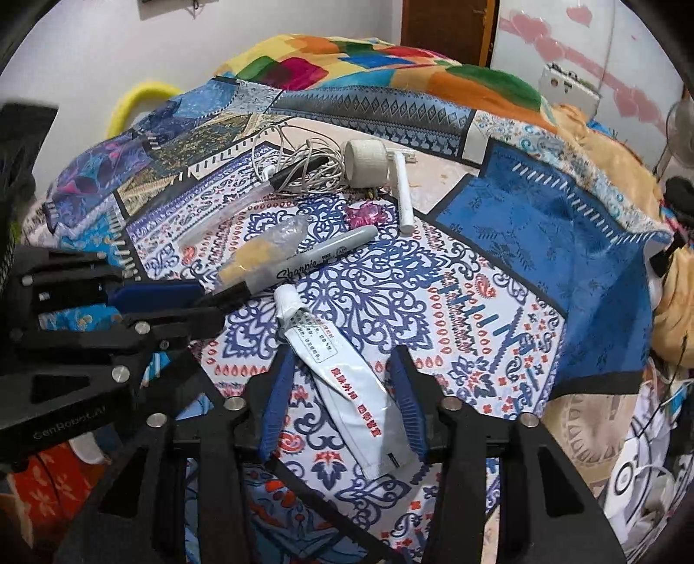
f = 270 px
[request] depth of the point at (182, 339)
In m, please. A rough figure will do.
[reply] 0.10 metres.
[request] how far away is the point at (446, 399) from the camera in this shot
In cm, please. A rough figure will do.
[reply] 8 centimetres.
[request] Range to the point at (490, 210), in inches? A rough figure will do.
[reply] 7 inches.
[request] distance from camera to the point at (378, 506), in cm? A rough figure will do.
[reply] 9 centimetres.
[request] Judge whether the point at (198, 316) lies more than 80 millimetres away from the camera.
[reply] Yes.
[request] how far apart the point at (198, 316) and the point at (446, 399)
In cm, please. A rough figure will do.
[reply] 11 centimetres.
